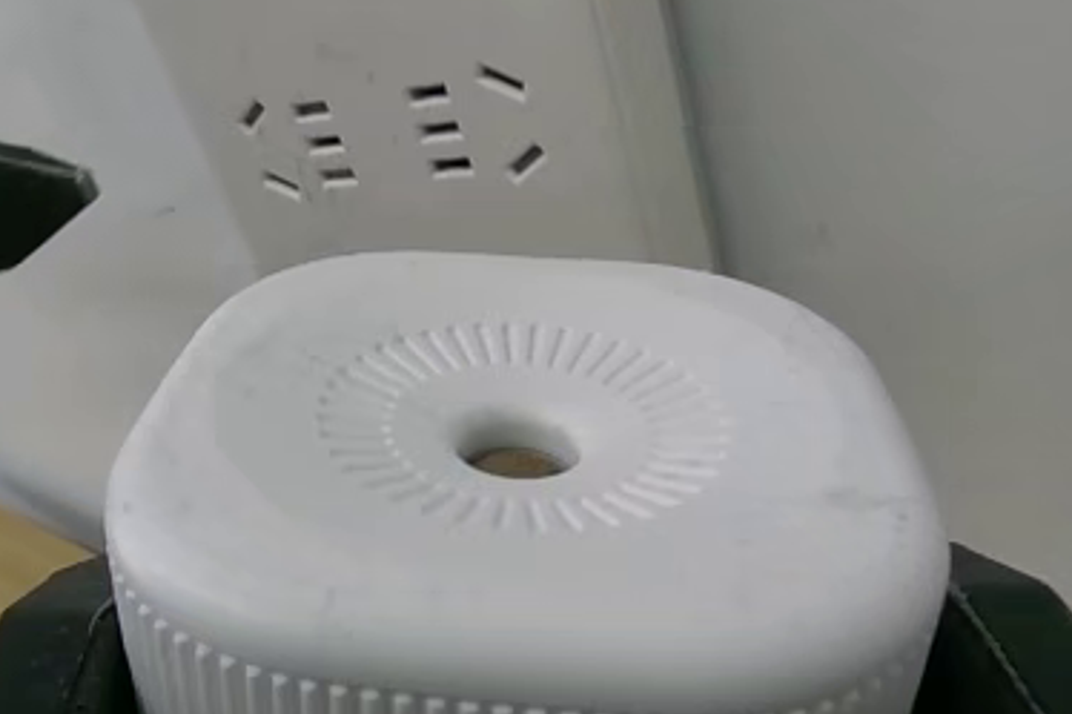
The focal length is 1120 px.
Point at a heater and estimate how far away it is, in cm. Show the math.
Pixel: (514, 537)
Endpoints: (136, 693), (915, 693)
Size in the image = 915 − 136 = 779 px
True size ≈ 4.9 cm
Depth = focal length × true size ÷ size in the image = 1120 × 4.9 ÷ 779 = 7.0 cm
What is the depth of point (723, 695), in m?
0.06
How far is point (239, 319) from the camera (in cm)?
9.3
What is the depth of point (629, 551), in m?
0.07
